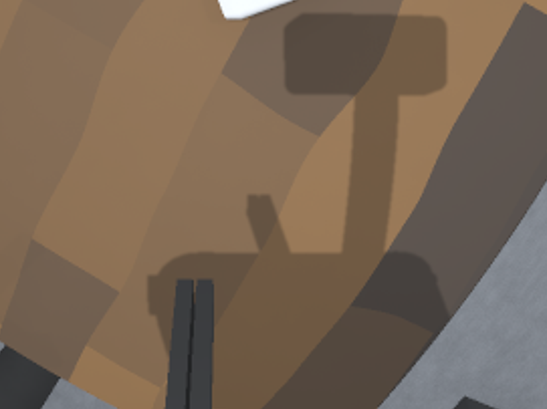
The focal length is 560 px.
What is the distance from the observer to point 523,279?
4.150 feet

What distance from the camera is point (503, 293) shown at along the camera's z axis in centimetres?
127.8

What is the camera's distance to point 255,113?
0.247 meters

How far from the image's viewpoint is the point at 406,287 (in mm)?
274
